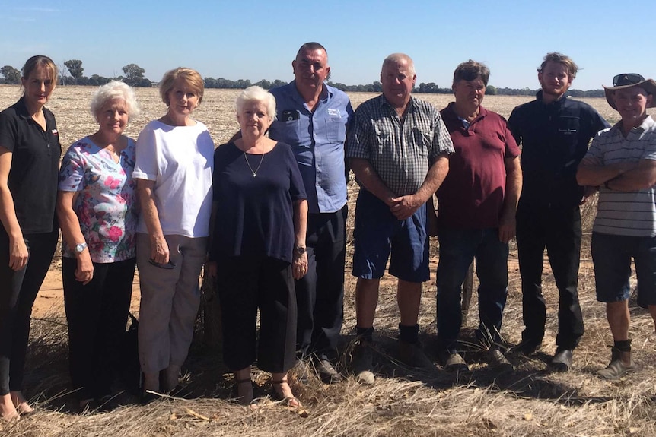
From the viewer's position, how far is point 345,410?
3906 millimetres

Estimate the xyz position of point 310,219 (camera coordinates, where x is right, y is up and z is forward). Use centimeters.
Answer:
(-13, -1, 434)

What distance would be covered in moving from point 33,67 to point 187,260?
1.46 meters

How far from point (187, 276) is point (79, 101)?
47.4m

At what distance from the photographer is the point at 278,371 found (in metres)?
4.02

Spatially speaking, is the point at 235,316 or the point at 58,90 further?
the point at 58,90

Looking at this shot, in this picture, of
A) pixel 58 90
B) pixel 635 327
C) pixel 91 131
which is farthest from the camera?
pixel 58 90

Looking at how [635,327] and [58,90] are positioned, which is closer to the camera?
[635,327]

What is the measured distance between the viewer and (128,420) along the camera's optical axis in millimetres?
3717

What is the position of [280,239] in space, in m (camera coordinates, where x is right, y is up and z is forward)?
(-0.30, -0.14, 3.80)

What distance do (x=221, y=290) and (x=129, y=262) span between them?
61 centimetres

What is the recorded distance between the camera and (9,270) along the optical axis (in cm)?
347

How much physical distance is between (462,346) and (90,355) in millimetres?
2975

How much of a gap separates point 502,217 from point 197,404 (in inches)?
105

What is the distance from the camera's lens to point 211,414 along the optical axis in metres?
3.87

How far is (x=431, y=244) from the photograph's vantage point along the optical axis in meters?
8.04

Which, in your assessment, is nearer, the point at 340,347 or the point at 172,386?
the point at 172,386

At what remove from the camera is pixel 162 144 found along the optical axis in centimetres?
364

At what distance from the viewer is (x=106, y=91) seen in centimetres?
364

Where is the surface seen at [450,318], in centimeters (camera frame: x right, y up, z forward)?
(99, -81, 481)

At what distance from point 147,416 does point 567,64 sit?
4.00m

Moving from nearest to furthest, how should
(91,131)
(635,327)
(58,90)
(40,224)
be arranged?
1. (40,224)
2. (635,327)
3. (91,131)
4. (58,90)

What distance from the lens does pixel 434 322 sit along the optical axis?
18.5ft
